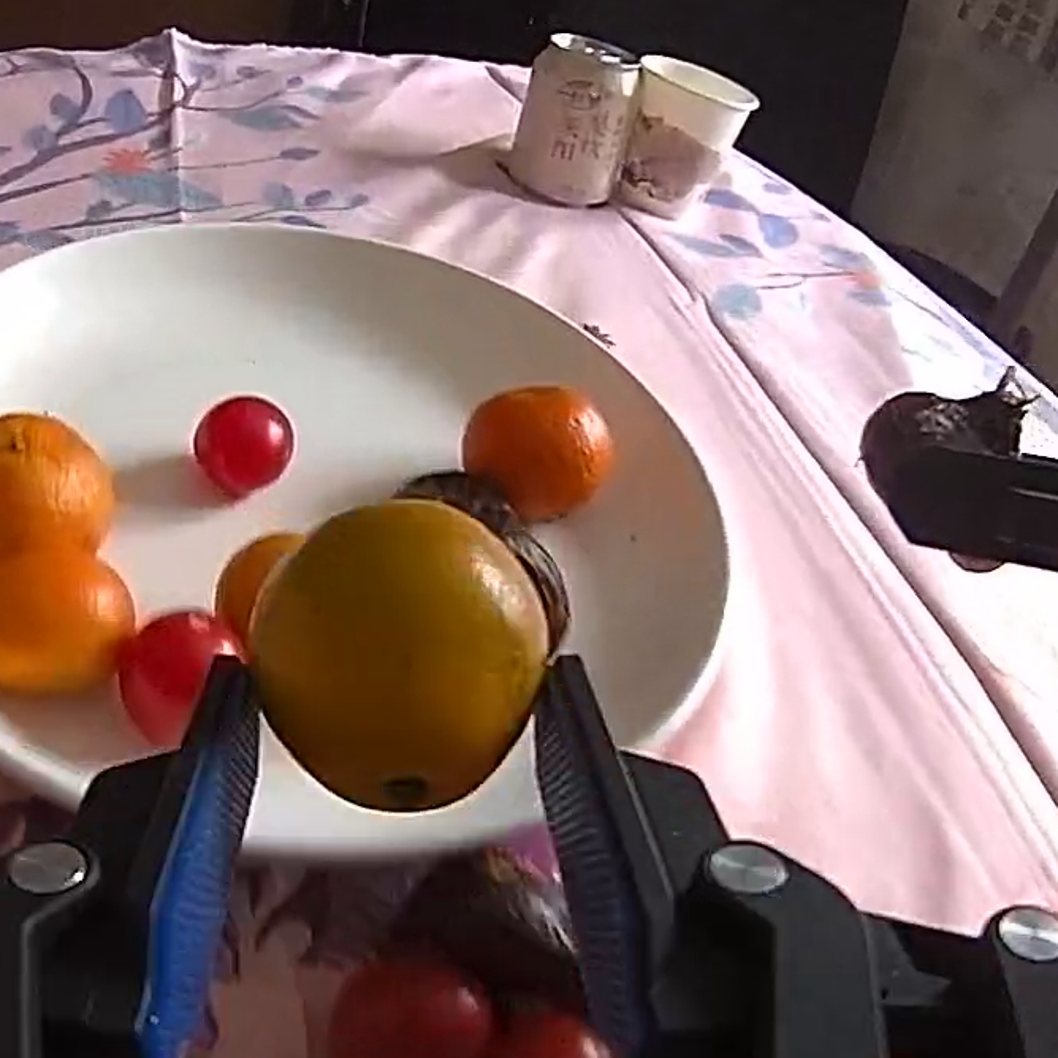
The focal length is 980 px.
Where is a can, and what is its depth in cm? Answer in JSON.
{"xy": [578, 106], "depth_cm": 51.3}
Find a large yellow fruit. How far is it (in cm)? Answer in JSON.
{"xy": [403, 629], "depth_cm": 10.5}
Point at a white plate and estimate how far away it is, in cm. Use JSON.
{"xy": [376, 342], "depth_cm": 36.3}
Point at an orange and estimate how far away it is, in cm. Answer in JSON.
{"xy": [24, 479], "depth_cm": 22.6}
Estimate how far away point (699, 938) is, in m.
0.071
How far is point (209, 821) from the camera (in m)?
0.091
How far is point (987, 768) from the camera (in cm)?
26.3
